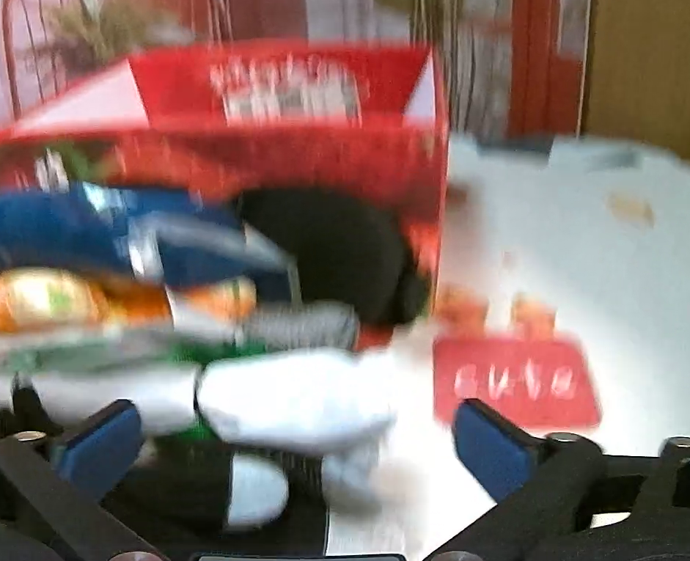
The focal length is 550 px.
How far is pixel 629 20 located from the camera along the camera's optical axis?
0.63 metres

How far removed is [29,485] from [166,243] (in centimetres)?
15.6

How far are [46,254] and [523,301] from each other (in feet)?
0.98

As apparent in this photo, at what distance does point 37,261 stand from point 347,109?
1.189 ft

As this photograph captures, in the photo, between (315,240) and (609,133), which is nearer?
(315,240)

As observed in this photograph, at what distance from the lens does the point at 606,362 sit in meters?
0.31

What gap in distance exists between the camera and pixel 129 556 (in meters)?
0.06

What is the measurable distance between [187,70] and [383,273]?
33.2 cm

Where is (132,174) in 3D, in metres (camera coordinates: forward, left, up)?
(0.315, 0.130, 0.066)

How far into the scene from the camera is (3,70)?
2.588 feet

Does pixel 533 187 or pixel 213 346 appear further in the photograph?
pixel 533 187

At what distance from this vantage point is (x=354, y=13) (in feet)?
2.31

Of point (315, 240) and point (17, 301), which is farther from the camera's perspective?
point (315, 240)

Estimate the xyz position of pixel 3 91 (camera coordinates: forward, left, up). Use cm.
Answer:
(81.4, 61.5, 34.7)

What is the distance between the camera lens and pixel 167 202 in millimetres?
223

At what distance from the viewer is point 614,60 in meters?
0.67

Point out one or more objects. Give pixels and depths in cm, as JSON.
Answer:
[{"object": "blue packet", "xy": [89, 232], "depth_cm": 20.4}, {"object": "orange packet", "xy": [30, 302], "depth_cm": 19.5}, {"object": "open red box", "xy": [251, 130], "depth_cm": 28.9}]

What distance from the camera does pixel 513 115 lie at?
75.4cm
